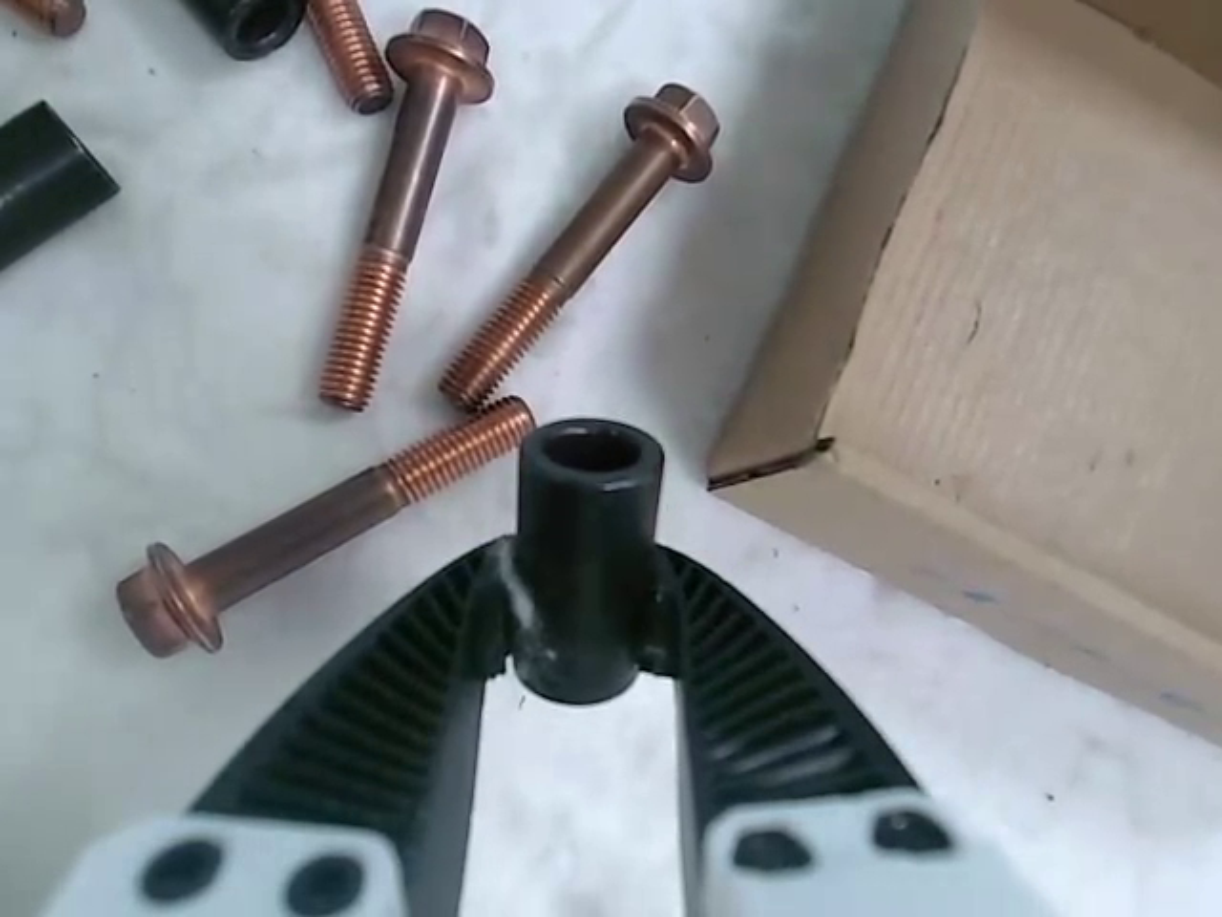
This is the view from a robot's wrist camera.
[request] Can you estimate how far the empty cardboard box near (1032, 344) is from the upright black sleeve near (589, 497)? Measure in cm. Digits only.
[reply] 14.7
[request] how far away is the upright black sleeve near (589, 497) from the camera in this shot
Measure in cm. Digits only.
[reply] 11.6
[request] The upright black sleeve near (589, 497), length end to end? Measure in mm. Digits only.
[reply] 44
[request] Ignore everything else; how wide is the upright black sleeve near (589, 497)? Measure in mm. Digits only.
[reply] 22
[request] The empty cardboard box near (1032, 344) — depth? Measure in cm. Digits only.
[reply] 21.4
